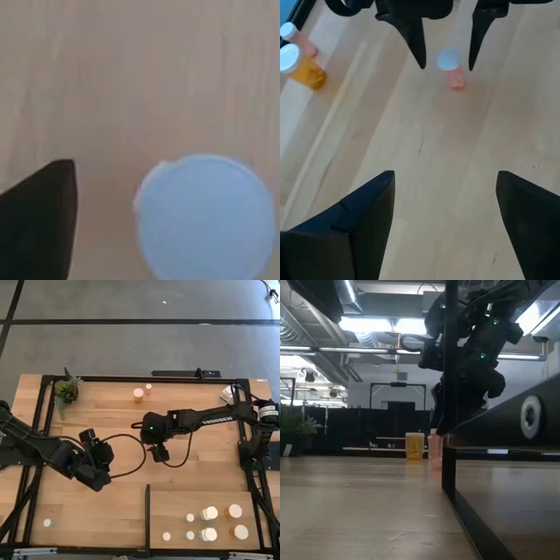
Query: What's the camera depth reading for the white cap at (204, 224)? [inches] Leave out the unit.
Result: 4.0
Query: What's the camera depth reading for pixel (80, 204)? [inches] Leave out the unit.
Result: 6.4
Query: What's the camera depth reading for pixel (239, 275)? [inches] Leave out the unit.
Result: 4.0
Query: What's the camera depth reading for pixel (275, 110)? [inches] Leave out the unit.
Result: 6.5
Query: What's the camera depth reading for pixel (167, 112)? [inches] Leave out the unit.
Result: 6.5
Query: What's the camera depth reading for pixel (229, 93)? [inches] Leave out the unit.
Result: 6.5
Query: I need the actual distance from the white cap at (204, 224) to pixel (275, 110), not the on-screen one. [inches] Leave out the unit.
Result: 2.9
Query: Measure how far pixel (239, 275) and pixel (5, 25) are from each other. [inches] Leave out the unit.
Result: 4.2
